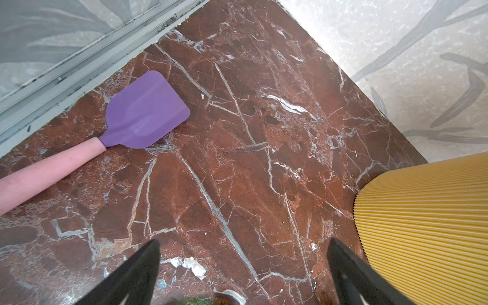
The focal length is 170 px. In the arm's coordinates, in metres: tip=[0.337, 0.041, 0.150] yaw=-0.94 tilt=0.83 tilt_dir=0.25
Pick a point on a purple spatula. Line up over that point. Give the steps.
Purple spatula: at (146, 109)
Going straight down, the gripper lands at: (200, 225)
Gap right in the picture ≈ -0.076 m
Gap up in the picture ≈ 0.128 m
Picture right, in the arm's axes = (cos(yaw), sin(yaw)) = (cos(-0.94), sin(-0.94)) = (0.590, -0.808)
Picture up, in the arm's axes = (-sin(yaw), cos(yaw)) = (0.808, 0.590)
Move = gap right × picture right + gap up × picture up = -0.076 × (0.590, -0.808) + 0.128 × (0.808, 0.590) = (0.059, 0.137) m
New position = tip + move = (0.337, 0.041) + (0.059, 0.137) = (0.396, 0.178) m
Length of the move = √(0.059² + 0.137²) = 0.149 m
Already lined up (within 0.02 m)? 0.149 ≥ 0.02, so no
